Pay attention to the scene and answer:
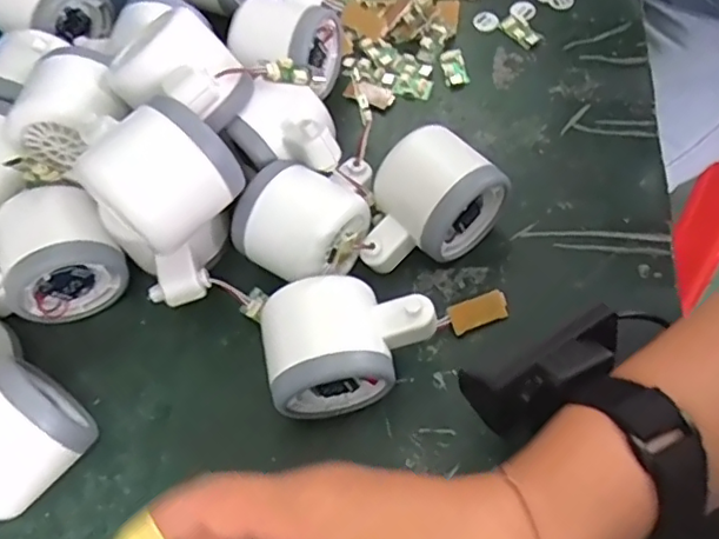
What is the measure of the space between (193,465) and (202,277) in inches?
3.78

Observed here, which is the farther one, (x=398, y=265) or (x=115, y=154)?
(x=398, y=265)

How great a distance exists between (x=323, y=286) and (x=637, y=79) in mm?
251

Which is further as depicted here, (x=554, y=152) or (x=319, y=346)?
(x=554, y=152)

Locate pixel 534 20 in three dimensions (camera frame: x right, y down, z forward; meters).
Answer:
(0.121, -0.172, 0.447)

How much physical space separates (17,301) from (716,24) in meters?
0.63

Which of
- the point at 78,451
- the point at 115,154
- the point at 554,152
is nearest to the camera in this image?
the point at 115,154

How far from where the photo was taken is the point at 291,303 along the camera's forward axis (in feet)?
1.04

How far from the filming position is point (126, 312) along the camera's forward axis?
0.38m

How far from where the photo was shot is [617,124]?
0.40 metres

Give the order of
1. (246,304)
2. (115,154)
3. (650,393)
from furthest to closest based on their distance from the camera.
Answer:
(246,304) → (115,154) → (650,393)

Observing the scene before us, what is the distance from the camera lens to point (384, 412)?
34.1cm

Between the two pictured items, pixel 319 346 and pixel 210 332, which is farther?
pixel 210 332

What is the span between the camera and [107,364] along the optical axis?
369 mm

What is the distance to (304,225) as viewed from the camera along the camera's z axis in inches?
13.08

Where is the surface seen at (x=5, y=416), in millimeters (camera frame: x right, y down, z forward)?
(-156, 65, 302)

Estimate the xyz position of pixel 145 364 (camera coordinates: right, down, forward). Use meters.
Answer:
(-0.117, 0.052, 0.369)

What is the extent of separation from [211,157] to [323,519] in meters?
0.17

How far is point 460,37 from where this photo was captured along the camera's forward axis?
445 millimetres

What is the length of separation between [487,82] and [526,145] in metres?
0.06

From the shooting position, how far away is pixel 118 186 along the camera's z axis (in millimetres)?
288

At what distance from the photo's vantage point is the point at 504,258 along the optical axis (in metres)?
0.37

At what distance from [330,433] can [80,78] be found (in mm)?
228
